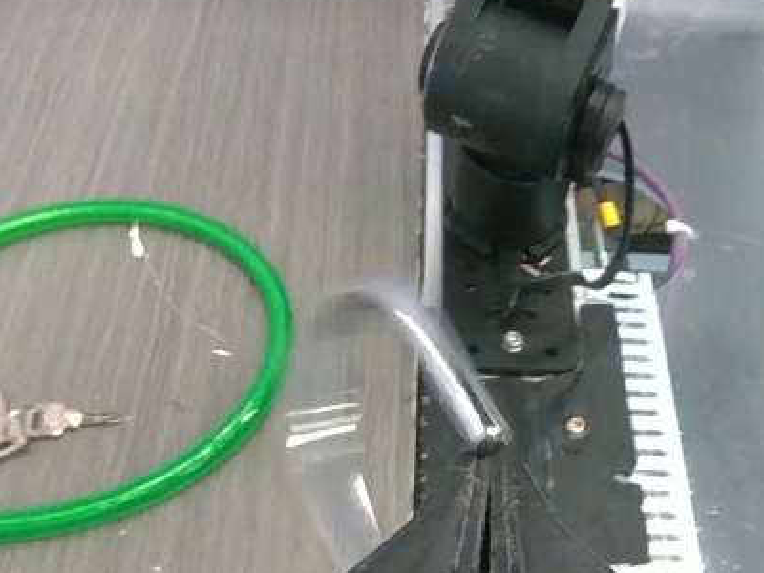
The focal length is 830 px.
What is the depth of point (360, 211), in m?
0.468
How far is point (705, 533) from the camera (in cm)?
38.4
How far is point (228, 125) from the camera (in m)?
0.493
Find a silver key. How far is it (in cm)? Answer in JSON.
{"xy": [52, 417], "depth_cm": 37.4}
